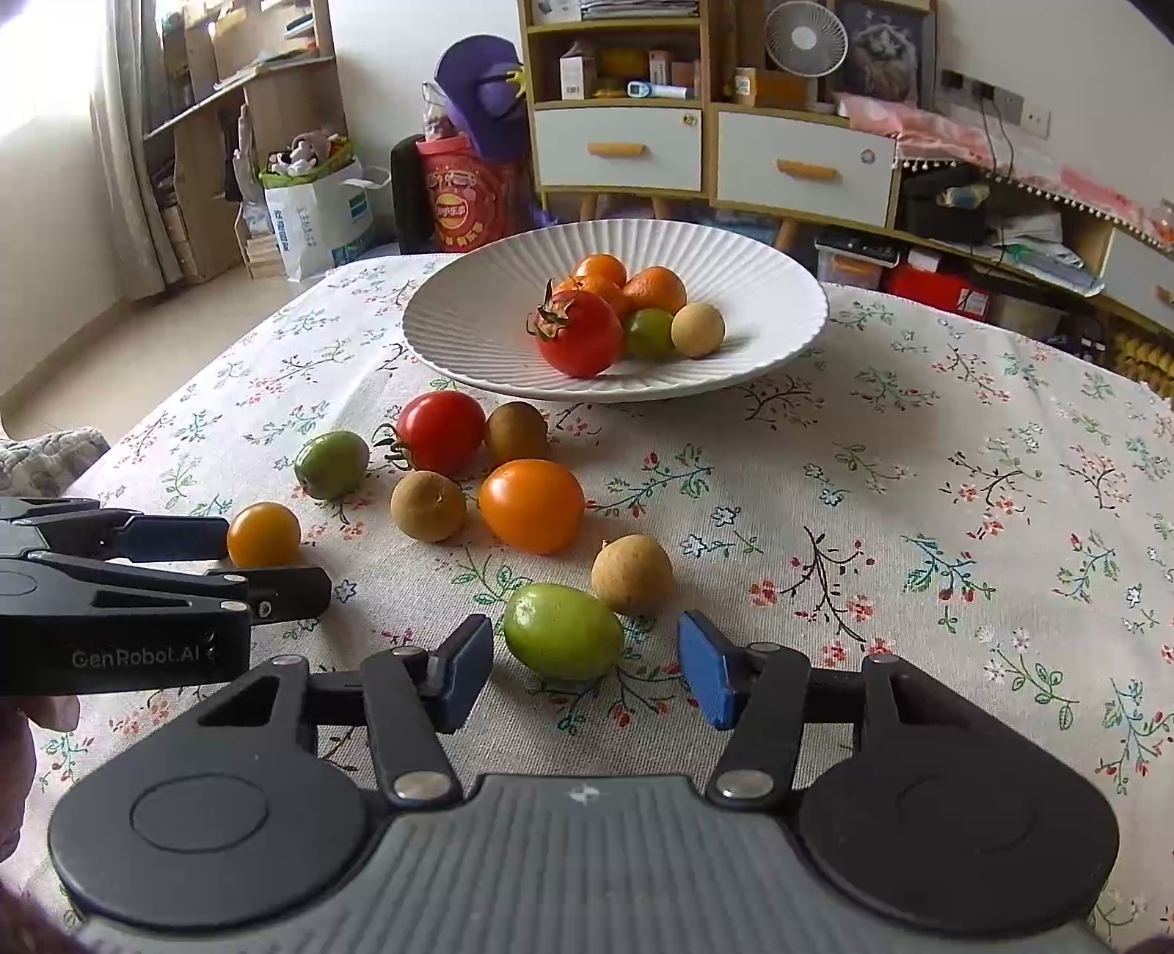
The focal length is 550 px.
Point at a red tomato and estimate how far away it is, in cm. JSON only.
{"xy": [577, 329], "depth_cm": 21.5}
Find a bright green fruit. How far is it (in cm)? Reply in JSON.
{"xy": [560, 630], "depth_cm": 14.3}
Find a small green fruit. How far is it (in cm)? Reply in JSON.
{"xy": [332, 461], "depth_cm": 21.1}
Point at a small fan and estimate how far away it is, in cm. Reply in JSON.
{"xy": [808, 57], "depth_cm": 77.7}
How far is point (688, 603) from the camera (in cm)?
17.1
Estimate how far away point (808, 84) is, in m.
0.812
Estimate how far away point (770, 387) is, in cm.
25.4
